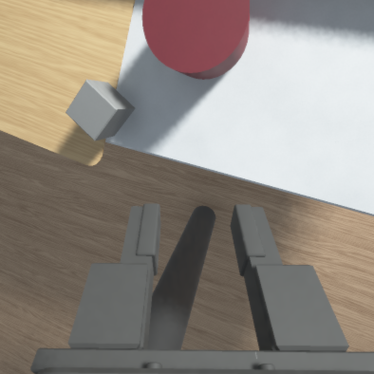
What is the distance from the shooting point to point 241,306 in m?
1.047

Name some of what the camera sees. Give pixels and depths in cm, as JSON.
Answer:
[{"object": "block", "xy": [100, 109], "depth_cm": 14.7}, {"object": "cylinder", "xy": [197, 14], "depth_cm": 11.0}]

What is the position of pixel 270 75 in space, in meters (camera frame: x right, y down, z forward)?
(0.050, -0.067, 0.146)

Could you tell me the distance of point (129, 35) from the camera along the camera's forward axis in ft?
0.509

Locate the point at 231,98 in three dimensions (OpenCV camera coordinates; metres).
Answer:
(0.028, -0.057, 0.155)

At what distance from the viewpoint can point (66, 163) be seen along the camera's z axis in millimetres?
1025

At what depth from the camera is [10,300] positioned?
1388 millimetres

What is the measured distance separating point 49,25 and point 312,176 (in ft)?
0.682

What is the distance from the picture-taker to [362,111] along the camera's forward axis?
142 mm

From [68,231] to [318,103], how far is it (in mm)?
1193

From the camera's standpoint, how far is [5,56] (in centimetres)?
17.9

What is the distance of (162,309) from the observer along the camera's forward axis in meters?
0.490

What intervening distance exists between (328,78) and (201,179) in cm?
77.4

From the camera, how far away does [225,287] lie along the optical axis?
1.038 meters
